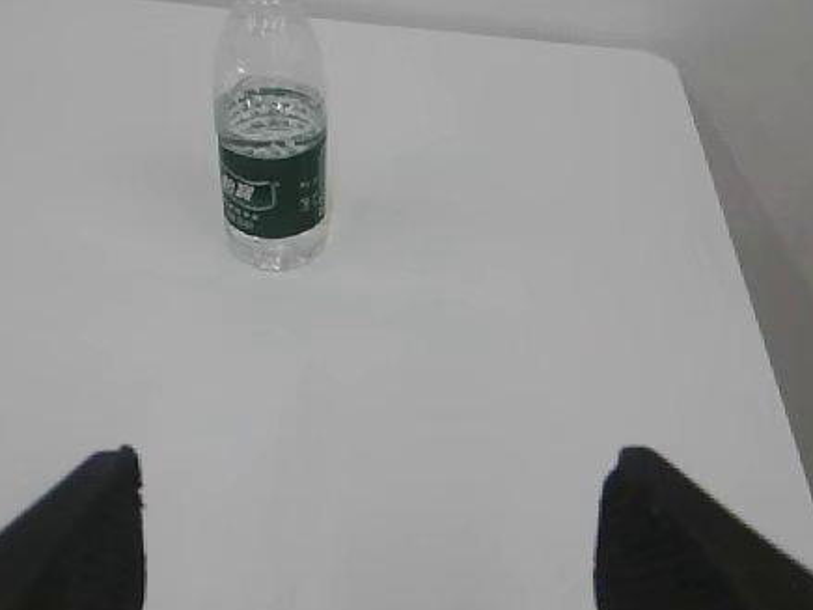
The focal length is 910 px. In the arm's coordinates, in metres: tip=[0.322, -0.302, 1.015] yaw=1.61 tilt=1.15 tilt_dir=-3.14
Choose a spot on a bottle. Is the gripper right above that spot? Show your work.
Bottle: pixel (269, 81)
Where the gripper would land: below the image
Gap right in the image ≈ -0.028 m
Gap up in the image ≈ 0.317 m
Image right, in the arm's axes = (cos(yaw), sin(yaw)) = (cos(1.61), sin(1.61)) = (-0.039, 0.999)
Image up, in the arm's axes = (-sin(yaw), cos(yaw)) = (-0.999, -0.039)
Move = gap right × image right + gap up × image up = -0.028 × (-0.039, 0.999) + 0.317 × (-0.999, -0.039) = (-0.316, -0.040) m
Target = tip + move = (0.322, -0.302) + (-0.316, -0.040) = (0.006, -0.342) m
Length of the move = √((-0.316)² + (-0.040)²) = 0.319 m
Lined up (within 0.02 m)? 0.319 ≥ 0.02, so no
